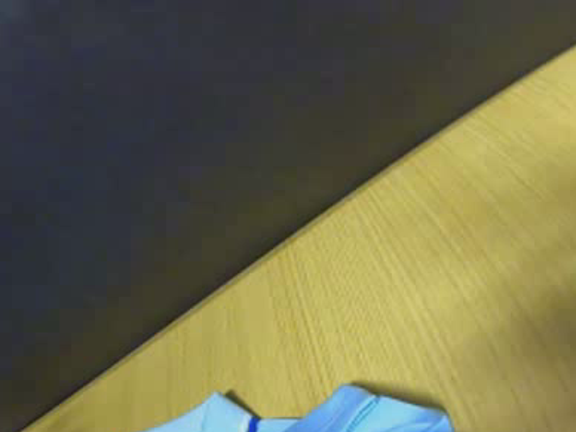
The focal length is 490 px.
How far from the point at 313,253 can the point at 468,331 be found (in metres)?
0.146

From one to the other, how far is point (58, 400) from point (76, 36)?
18.82 inches

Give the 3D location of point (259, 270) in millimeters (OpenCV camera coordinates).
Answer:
(-23, 50, 373)

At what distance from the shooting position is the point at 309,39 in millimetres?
221

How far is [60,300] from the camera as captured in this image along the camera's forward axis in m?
0.316

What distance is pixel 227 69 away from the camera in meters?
0.221

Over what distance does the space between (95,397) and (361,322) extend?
1.210 feet

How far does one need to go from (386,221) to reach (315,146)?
0.070 m

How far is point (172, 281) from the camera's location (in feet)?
1.149

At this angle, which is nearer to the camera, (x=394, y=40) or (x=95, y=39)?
(x=95, y=39)

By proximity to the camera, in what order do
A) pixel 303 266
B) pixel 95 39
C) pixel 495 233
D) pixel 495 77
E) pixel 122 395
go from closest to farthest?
1. pixel 95 39
2. pixel 495 233
3. pixel 495 77
4. pixel 303 266
5. pixel 122 395

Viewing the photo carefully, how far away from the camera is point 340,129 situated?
27.9 cm

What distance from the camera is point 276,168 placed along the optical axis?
0.950 ft

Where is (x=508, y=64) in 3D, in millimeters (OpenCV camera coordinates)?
(141, -114, 267)

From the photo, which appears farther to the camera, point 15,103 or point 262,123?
point 262,123

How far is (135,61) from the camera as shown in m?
0.199

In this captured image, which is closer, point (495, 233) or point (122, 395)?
point (495, 233)

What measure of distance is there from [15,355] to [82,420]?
171 mm

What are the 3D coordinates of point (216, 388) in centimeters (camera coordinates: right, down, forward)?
(-5.2, 14.3, 32.2)

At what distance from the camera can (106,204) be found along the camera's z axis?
26.2 cm

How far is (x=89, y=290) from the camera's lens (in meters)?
0.320

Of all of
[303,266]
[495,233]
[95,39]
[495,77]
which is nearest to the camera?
[95,39]

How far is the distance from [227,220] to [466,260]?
6.22 inches
